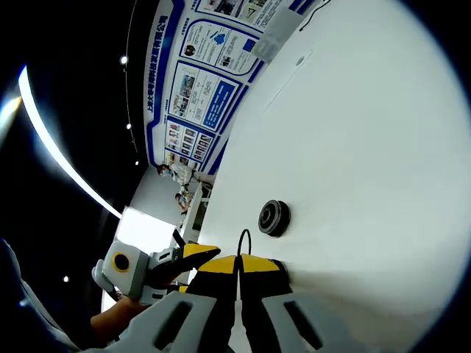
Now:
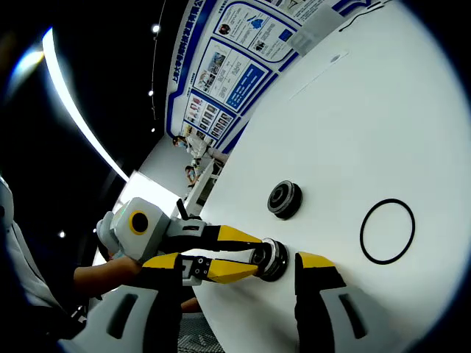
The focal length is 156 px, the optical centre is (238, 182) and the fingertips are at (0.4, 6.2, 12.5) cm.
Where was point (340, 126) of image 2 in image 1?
[315, 133]
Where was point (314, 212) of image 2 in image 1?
[303, 226]
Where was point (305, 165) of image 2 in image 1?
[287, 180]
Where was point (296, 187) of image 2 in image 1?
[283, 204]
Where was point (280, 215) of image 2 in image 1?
[272, 233]
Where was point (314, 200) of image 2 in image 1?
[301, 214]
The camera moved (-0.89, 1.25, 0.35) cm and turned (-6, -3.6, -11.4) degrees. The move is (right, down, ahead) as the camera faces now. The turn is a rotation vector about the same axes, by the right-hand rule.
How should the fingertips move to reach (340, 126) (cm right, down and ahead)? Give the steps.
Same point in image 1: (315, 133)
Lens distortion: too large to triangulate
Estimated depth ≈ 15.5 cm
Right of the camera ≈ 12.7 cm
Down from the camera ≈ -6.9 cm
Offset = (right, down, depth) - fingertips = (12.7, -6.9, 15.5) - (0.4, 6.2, 12.5) = (12.3, -13.1, 3.0) cm
Would the fingertips close on that exact spot? no
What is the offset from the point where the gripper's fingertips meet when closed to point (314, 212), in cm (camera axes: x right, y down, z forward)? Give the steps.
Same point in image 1: (303, 226)
Lens distortion: too large to triangulate
Estimated depth ≈ 13.5 cm
Right of the camera ≈ 7.3 cm
Down from the camera ≈ 2.9 cm
Offset = (right, down, depth) - fingertips = (7.3, 2.9, 13.5) - (0.4, 6.2, 12.5) = (6.9, -3.3, 1.0) cm
Would the fingertips close on that exact spot? no
